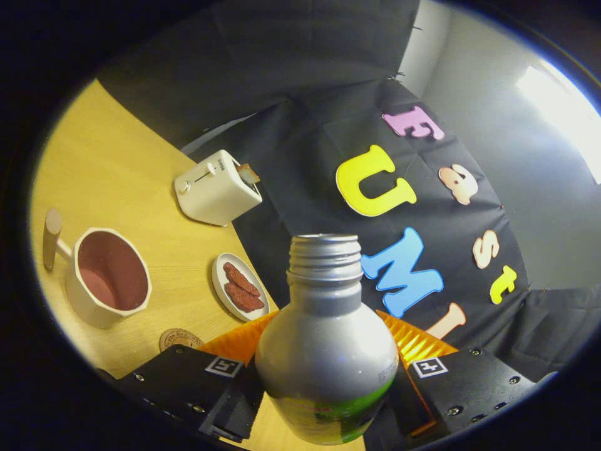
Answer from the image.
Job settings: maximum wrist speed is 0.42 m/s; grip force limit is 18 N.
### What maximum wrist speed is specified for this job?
The maximum wrist speed is 0.42 m/s.

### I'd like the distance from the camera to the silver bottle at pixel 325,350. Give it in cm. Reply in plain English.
The camera's distance to the silver bottle at pixel 325,350 comes out to 6.6 centimetres.

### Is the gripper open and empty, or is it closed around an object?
Closed around an object

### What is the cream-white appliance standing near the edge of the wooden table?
A toaster

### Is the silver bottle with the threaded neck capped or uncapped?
Uncapped

